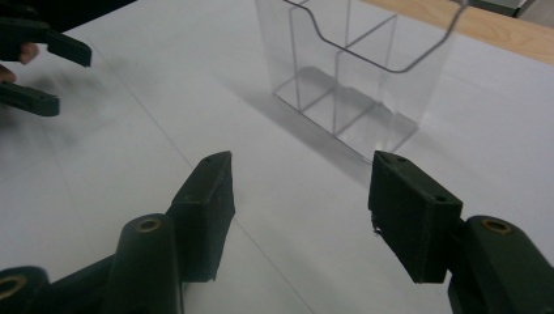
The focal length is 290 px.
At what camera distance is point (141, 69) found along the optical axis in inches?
13.10

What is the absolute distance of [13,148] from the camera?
0.279 m

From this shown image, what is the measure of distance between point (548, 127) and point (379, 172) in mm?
217

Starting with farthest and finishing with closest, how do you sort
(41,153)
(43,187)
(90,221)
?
(41,153) → (43,187) → (90,221)

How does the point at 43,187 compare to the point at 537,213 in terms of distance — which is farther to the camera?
the point at 43,187

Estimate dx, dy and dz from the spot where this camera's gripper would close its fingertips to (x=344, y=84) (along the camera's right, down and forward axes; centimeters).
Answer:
(3.5, -5.3, 7.0)

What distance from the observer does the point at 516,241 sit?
6.1 cm

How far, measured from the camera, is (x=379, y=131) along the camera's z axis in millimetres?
186

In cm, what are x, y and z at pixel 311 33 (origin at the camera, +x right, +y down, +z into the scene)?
(2.2, -7.7, 17.7)

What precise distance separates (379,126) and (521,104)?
149 millimetres

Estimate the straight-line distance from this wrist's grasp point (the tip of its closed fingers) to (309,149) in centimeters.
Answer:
12.3

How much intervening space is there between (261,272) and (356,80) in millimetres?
133

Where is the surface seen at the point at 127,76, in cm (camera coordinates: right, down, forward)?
(-17.3, -9.3, 32.8)

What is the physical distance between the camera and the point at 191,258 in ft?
0.239

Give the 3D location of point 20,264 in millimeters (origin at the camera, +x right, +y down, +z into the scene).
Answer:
(-185, 78, 204)

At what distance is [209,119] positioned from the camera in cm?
27.0

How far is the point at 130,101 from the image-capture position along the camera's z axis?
0.987ft

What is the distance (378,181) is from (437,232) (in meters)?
0.026

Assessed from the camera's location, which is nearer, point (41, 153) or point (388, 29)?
point (388, 29)

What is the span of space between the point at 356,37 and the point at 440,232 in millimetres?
204

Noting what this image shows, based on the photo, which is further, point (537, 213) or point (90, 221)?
point (90, 221)

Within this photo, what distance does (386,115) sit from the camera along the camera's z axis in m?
0.171

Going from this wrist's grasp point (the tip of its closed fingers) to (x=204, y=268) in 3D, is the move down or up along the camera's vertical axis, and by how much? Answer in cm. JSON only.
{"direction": "down", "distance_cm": 2.3}

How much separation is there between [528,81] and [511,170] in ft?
0.341

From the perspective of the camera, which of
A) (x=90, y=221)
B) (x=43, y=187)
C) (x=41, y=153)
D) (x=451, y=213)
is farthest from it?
(x=41, y=153)

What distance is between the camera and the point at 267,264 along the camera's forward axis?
0.183 metres

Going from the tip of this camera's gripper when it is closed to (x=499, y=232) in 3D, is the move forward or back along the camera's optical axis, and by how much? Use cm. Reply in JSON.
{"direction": "back", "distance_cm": 4.8}
